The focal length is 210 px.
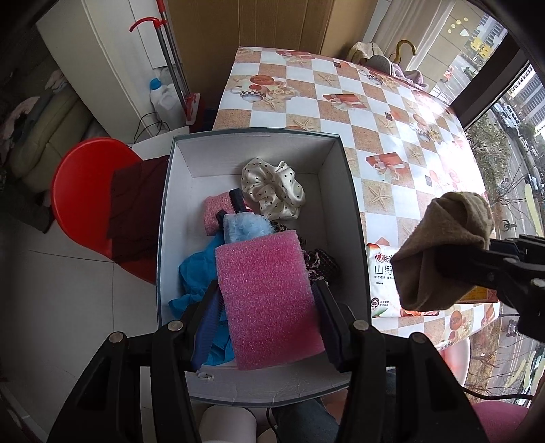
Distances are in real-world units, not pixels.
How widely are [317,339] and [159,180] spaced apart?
602 mm

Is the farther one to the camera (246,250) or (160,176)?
(160,176)

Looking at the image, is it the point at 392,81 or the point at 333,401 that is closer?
the point at 392,81

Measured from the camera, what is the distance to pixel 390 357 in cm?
6.1

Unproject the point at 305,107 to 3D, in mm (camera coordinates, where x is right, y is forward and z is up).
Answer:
(77, 360, 251)

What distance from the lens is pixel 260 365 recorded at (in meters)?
0.087

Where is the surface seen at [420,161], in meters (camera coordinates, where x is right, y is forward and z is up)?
(0.343, 0.355, 0.158)

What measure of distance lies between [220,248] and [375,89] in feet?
1.887

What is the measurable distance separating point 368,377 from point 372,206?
0.316 metres

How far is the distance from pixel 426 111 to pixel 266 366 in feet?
2.371

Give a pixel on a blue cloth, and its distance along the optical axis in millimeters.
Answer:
[197, 273], 221 millimeters

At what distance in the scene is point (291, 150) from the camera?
25.8cm

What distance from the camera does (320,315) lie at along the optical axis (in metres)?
0.096

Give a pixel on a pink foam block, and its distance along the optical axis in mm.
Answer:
(267,303), 100 mm

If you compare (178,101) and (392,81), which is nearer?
(392,81)

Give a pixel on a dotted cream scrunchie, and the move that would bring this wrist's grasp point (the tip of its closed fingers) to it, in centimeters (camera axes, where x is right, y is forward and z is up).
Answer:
[272,189], offset (0.7, 14.0, 9.1)

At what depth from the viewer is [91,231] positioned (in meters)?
0.442

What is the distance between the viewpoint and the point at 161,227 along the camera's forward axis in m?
0.185

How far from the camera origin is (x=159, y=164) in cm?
55.6

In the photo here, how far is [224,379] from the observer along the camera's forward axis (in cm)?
19.9

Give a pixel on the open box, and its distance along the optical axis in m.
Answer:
[252, 143], 0.244 m

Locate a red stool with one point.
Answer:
[78, 194]
